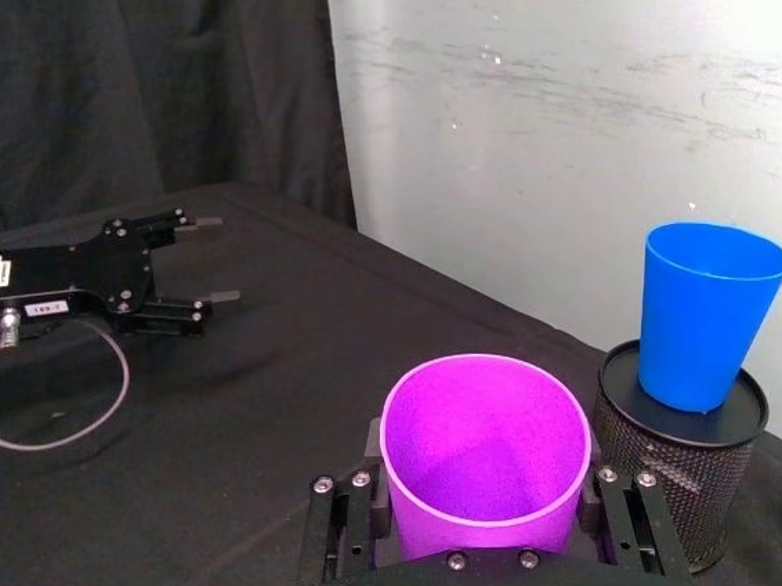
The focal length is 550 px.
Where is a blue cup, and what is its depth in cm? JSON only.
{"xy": [712, 277], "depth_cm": 23.2}
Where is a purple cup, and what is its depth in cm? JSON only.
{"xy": [485, 437], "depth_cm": 16.4}
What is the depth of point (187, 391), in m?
0.42
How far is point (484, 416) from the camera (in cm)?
16.2
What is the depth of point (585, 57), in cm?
71.2
